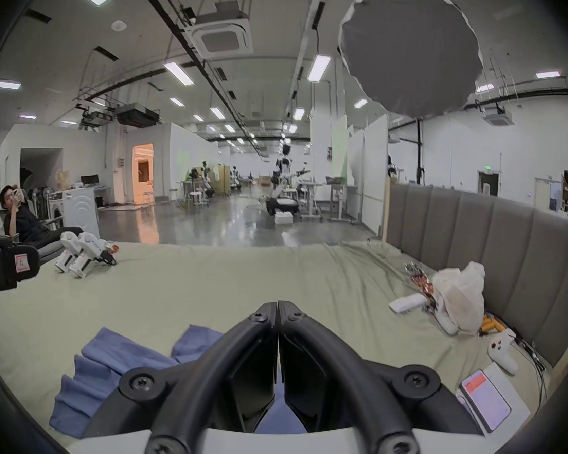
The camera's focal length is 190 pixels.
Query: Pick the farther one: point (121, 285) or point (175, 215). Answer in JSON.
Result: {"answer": "point (175, 215)"}
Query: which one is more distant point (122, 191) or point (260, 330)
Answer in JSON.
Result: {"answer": "point (122, 191)"}
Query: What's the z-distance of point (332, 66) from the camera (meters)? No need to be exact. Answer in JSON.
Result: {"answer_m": 4.8}
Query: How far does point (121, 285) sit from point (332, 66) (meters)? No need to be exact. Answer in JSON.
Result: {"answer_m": 7.3}
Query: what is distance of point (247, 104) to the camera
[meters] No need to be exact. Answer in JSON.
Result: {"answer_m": 6.7}
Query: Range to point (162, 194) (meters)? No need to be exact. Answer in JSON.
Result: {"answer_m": 6.1}
